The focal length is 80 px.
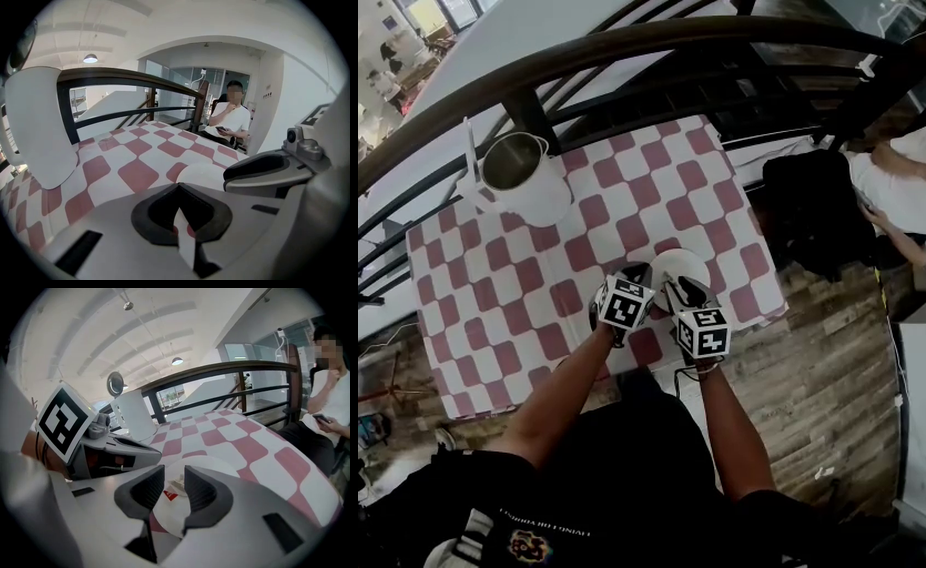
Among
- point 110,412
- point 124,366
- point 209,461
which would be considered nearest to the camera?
point 209,461

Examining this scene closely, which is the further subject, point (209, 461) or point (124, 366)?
point (124, 366)

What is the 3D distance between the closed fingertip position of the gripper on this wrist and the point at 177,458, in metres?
0.110

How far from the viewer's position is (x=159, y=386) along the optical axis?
20.74 inches

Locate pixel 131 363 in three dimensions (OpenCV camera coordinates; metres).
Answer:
(-2.522, -3.606, 3.791)

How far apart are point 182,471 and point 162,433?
24.9 cm

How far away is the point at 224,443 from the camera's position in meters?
0.204

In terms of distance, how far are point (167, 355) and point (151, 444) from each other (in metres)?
6.013

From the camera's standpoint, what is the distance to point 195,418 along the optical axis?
0.439 m

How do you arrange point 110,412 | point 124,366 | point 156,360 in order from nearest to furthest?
point 110,412
point 124,366
point 156,360

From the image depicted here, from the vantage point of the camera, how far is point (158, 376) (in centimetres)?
577.3

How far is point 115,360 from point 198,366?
16.470ft

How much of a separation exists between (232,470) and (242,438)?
122 mm

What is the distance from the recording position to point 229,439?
20.7 cm

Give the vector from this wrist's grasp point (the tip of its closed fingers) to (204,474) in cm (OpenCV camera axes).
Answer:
(3.5, -0.6, -3.7)

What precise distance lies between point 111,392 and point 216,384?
2.175 m

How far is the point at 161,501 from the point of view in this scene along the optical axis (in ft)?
0.355

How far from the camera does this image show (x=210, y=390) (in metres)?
1.855

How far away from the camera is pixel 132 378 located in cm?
527.3

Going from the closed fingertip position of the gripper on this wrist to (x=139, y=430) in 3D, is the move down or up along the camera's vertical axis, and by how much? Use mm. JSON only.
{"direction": "up", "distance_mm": 29}

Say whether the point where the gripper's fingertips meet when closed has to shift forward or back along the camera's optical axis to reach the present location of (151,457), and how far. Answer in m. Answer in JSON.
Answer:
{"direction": "forward", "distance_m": 0.027}

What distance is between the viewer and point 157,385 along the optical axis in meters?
0.521

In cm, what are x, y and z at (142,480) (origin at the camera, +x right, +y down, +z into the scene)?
(-2.9, 5.1, 6.4)

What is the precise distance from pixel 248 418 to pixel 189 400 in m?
1.852

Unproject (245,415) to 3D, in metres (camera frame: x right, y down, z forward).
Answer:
(0.587, -0.081, 0.551)

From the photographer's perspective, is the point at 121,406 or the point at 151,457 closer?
the point at 151,457

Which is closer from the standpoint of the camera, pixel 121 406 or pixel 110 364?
pixel 121 406
